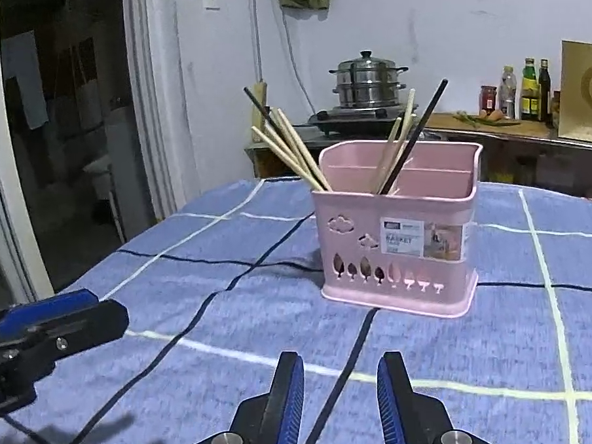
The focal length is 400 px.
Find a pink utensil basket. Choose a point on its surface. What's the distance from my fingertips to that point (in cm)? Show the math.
Where the fingertips would meet: at (339, 375), depth ≈ 12.9 cm
Pink utensil basket: at (396, 251), depth ≈ 35.0 cm
Forward = object depth - fingertip depth = 35.0 - 12.9 = 22.1 cm
Right of the fingertips ≈ 5.1 cm
Down from the fingertips ≈ -4.7 cm
Total distance = √(forward² + right² + down²) = √(22.1² + 5.1² + (-4.7)²) = 23.2 cm
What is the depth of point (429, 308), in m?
0.36
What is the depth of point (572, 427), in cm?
21.8
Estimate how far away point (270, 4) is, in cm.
144.9
